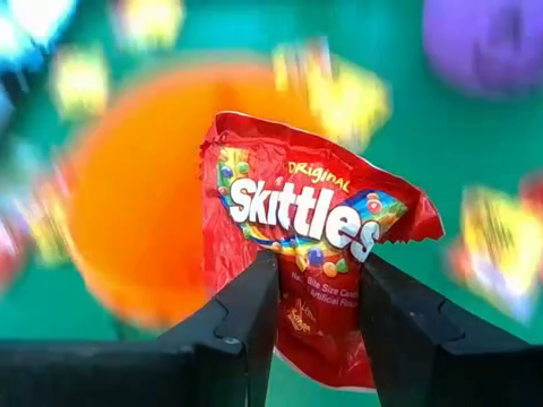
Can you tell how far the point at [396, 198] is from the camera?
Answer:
From where the picture was taken, the point at [396, 198] is about 97mm away.
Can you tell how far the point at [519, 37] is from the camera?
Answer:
From where the picture was taken, the point at [519, 37] is about 293mm away.
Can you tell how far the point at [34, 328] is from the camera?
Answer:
From where the picture was taken, the point at [34, 328] is about 334mm away.
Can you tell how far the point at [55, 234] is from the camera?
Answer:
From where the picture was taken, the point at [55, 234] is about 362mm away.
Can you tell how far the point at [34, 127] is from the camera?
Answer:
From where the picture was taken, the point at [34, 127] is about 460mm away.
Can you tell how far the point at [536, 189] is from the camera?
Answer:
From where the picture was taken, the point at [536, 189] is about 315mm away.
